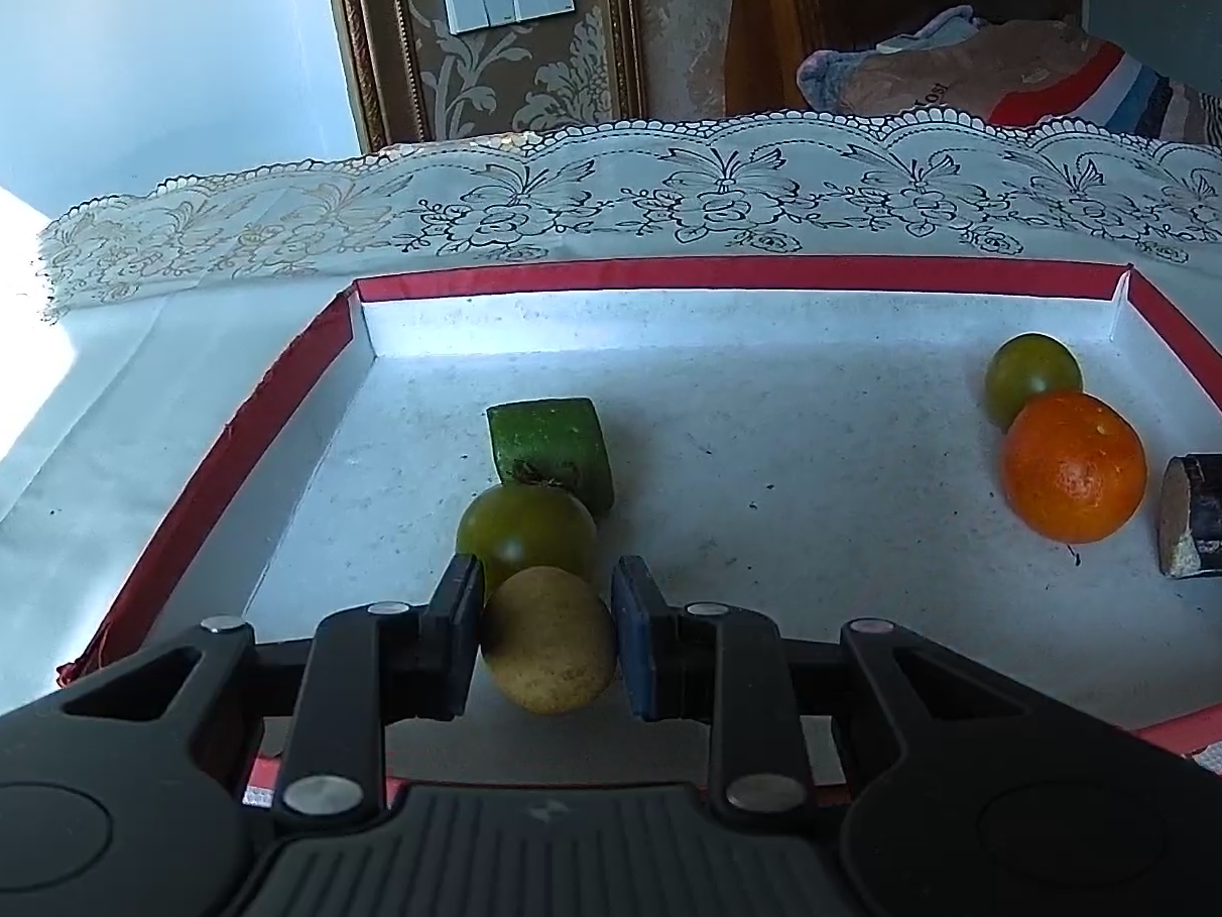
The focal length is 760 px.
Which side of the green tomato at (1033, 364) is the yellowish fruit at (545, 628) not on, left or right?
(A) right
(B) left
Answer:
(A) right
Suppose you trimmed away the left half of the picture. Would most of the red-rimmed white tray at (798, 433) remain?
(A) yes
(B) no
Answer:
(A) yes
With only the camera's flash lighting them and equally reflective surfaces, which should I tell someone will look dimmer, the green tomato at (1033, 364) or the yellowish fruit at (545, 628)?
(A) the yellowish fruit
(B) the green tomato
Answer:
(B) the green tomato
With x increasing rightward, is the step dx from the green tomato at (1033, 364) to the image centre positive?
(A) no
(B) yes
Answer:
(A) no
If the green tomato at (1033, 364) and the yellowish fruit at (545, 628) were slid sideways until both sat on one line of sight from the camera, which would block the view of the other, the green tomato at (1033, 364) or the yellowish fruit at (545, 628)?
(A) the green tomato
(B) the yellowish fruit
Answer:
(B) the yellowish fruit
